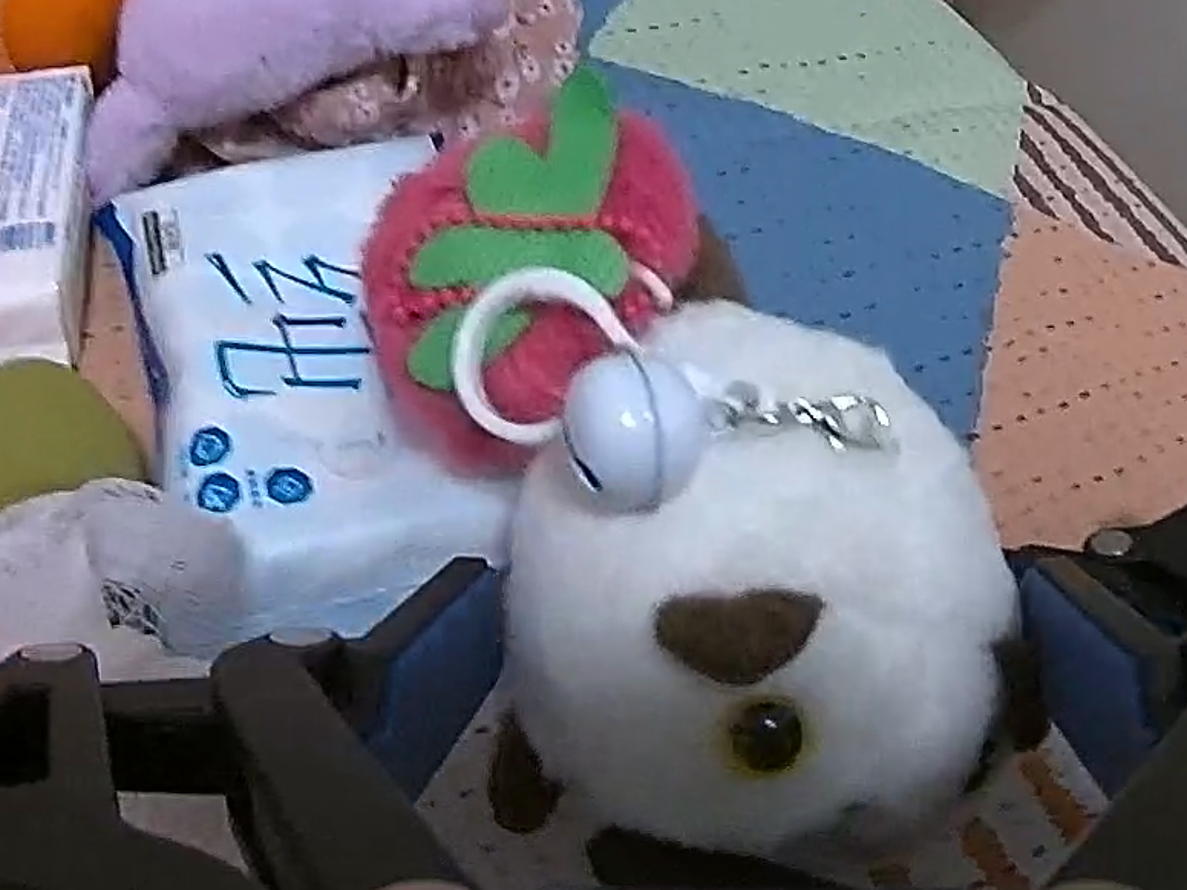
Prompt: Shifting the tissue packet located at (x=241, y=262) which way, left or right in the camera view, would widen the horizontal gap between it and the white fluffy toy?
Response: left

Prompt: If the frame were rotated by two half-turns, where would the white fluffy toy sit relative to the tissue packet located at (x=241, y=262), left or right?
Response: right

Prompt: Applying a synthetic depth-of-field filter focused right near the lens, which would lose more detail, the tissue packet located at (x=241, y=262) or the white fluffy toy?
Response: the tissue packet

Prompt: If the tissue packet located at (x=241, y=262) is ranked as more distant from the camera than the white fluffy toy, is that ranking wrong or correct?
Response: correct

